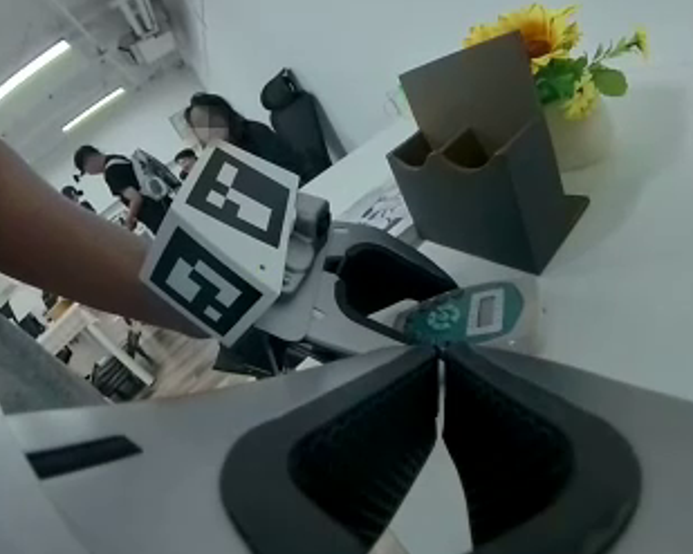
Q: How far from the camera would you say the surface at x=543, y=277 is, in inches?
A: 8.8 in
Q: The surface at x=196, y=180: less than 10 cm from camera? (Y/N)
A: N
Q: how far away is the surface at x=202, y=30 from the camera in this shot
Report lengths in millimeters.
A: 2714 mm
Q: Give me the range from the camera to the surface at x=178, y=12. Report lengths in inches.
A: 125.4 in
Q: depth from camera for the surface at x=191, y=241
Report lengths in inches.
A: 6.3 in
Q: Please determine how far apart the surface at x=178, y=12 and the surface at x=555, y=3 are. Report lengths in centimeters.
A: 451.3 cm
